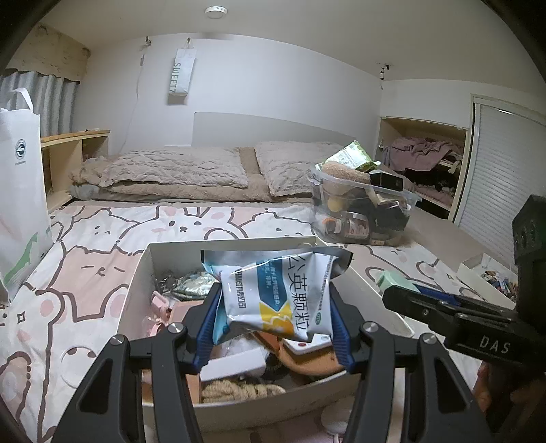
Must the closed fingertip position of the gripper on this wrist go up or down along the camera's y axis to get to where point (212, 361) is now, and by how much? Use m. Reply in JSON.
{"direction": "down", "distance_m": 0.086}

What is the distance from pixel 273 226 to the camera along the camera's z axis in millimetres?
684

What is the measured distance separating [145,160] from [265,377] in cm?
89.7

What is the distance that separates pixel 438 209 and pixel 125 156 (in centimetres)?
178.0

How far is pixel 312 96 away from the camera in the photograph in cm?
117.4

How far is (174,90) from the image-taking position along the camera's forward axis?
2.806 feet

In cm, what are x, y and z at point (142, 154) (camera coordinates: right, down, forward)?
(-57.1, -35.3, 76.1)

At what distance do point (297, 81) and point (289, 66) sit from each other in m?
0.12

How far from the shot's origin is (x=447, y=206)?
960 mm

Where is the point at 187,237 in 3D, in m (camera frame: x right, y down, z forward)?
(-0.234, 0.010, 0.555)

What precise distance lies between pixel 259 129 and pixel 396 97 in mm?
1120

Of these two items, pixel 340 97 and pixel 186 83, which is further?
pixel 340 97

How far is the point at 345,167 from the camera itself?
1.822ft

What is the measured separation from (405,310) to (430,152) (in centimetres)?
147.0

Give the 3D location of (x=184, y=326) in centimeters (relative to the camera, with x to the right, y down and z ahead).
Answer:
(-3.6, 3.9, 7.6)

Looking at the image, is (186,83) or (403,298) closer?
(403,298)

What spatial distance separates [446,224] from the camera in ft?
2.90

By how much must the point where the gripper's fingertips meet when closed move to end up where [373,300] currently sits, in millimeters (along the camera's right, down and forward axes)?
(139, 56, 118)

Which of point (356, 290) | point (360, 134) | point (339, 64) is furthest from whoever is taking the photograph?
point (360, 134)

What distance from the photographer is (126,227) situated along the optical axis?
0.53 meters

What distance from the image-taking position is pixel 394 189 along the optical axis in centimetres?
58.1

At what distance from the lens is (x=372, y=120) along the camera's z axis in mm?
1370

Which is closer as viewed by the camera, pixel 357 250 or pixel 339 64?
pixel 357 250

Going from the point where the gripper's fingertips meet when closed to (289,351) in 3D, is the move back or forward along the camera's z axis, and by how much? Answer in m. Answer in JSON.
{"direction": "forward", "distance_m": 0.067}

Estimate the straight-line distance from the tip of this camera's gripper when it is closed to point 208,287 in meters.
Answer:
0.17

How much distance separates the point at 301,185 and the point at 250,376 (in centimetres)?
88.6

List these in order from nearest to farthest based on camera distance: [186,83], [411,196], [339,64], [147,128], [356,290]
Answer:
[356,290], [411,196], [186,83], [147,128], [339,64]
